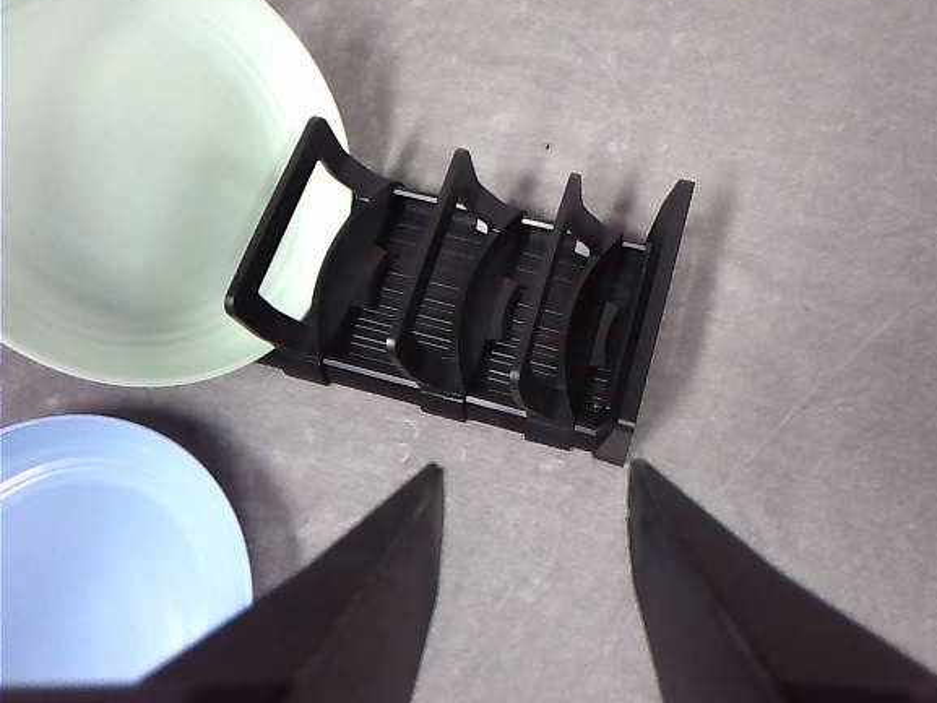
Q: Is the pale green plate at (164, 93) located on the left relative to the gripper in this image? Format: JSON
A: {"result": true}
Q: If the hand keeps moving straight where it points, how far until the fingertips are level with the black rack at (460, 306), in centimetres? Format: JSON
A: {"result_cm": 22.9}
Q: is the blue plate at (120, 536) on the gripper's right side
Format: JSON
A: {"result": false}
